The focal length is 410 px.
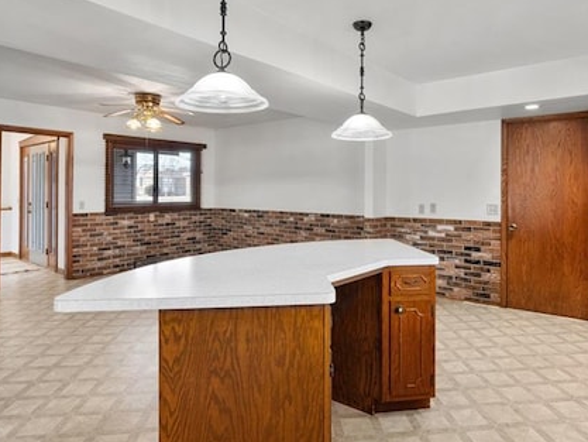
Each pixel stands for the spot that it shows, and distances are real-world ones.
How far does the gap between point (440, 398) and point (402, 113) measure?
271 centimetres

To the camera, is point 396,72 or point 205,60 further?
point 396,72

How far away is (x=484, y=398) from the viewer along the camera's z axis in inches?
103

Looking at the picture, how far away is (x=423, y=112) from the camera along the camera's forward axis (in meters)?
4.25

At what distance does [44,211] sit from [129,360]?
15.7 feet

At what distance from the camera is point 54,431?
247 centimetres

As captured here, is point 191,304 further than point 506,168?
No

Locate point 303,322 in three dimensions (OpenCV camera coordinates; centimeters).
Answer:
(5, 41, 172)

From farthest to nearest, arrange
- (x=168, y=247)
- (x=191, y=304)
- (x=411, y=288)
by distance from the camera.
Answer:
(x=168, y=247)
(x=411, y=288)
(x=191, y=304)

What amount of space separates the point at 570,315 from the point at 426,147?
241cm

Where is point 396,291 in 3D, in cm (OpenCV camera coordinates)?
(60, 40, 235)

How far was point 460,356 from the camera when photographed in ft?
10.7

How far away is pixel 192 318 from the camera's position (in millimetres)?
1687

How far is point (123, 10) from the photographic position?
201cm

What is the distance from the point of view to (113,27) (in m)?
2.18

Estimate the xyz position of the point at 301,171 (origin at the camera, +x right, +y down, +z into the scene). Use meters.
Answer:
(0.13, -0.75, 6.20)

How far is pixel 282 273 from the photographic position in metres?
2.05

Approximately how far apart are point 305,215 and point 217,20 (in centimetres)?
399

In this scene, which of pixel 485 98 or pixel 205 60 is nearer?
pixel 205 60

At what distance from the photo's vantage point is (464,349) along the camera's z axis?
339 cm

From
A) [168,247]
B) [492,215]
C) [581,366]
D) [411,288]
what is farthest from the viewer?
[168,247]

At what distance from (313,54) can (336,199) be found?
9.51ft

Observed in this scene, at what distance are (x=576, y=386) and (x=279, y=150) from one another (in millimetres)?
4874
